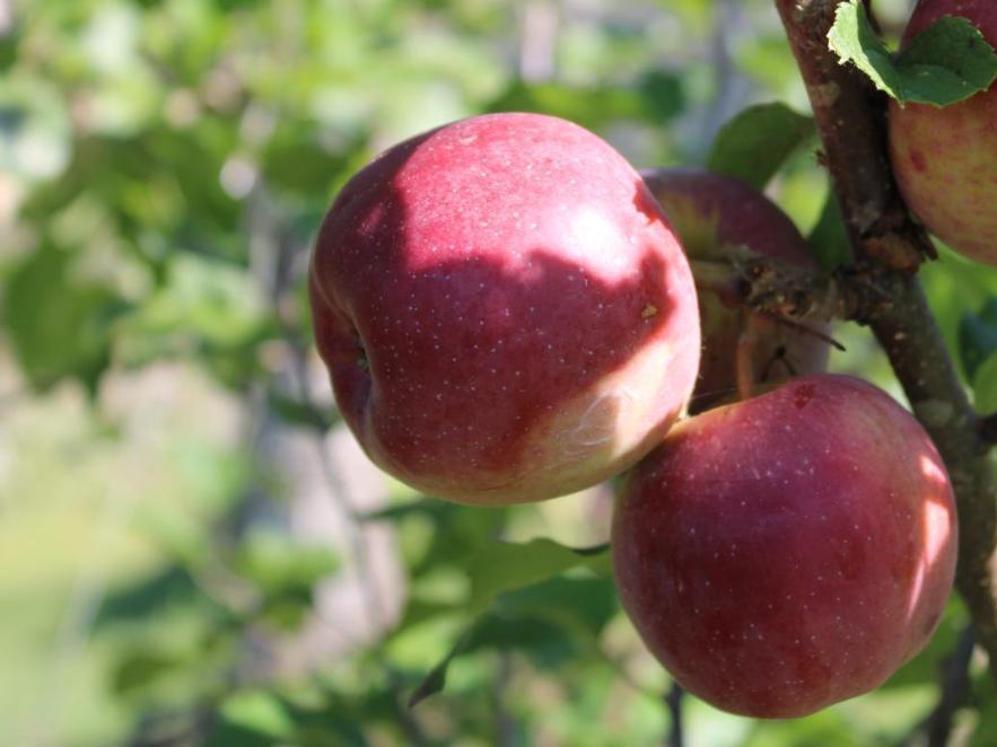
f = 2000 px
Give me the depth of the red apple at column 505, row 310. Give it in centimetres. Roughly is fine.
39
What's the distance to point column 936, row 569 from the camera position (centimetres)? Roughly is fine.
42
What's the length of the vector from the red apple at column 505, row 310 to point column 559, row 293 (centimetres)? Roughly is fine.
1
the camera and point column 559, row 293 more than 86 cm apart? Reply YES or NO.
NO.
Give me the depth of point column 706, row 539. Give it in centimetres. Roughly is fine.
41
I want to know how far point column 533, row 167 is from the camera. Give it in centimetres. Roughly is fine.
41
